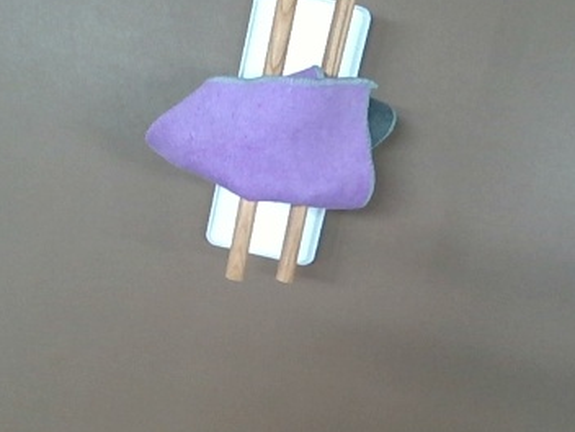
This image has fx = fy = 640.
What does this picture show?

A purple cloth is draped over two wooden sticks and a white tray on a plain brownish surface.

What's the z-distance of pixel (330, 31) from the camera? Reply in plain English.

Pixel (330, 31) sits about 0.501 m away.

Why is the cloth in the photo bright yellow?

The cloth isn't yellow; it is purple.

Determine whether the towel near (276, 144) is located at a distance greater than 1 m from the camera.

Nope

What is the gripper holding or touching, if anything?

Nothing; no gripper is visible

Determine whether pixel (41, 306) is located at a distance greater than 0.5 m from the camera.

Yep

Pixel (490, 36) — depth? Reply in plain English.

The depth is 0.594 m.

